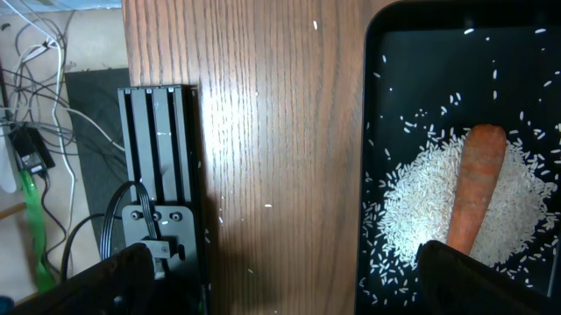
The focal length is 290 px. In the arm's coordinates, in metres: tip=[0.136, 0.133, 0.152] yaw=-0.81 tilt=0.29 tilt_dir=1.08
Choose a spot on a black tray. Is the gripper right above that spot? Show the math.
Black tray: at (376, 131)
Where the gripper would land: (298, 162)
Offset right in the picture ≈ 0.066 m
Offset up in the picture ≈ 0.030 m
Picture right, in the arm's axes = (cos(yaw), sin(yaw)) = (cos(-0.81), sin(-0.81)) = (0.689, -0.724)
Picture up, in the arm's axes = (-sin(yaw), cos(yaw)) = (0.724, 0.689)
Move = offset right * picture right + offset up * picture up = 0.066 * (0.689, -0.724) + 0.030 * (0.724, 0.689) = (0.067, -0.027) m
Goal = tip + move = (0.136, 0.133) + (0.067, -0.027) = (0.203, 0.106) m
Distance to move = sqrt(0.067^2 + (-0.027)^2) = 0.072 m
Lined up (within 0.02 m)? 0.072 >= 0.02, so no
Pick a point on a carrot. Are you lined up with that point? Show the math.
Carrot: at (473, 201)
Where the gripper would land: (298, 162)
Offset right in the picture ≈ 0.138 m
Offset up in the picture ≈ -0.021 m
Picture right, in the arm's axes = (cos(yaw), sin(yaw)) = (cos(-0.81), sin(-0.81)) = (0.689, -0.724)
Picture up, in the arm's axes = (-sin(yaw), cos(yaw)) = (0.724, 0.689)
Move = offset right * picture right + offset up * picture up = 0.138 * (0.689, -0.724) + (-0.021) * (0.724, 0.689) = (0.080, -0.114) m
Goal = tip + move = (0.136, 0.133) + (0.080, -0.114) = (0.216, 0.019) m
Distance to move = sqrt(0.080^2 + (-0.114)^2) = 0.139 m
Lined up (within 0.02 m)? 0.139 >= 0.02, so no
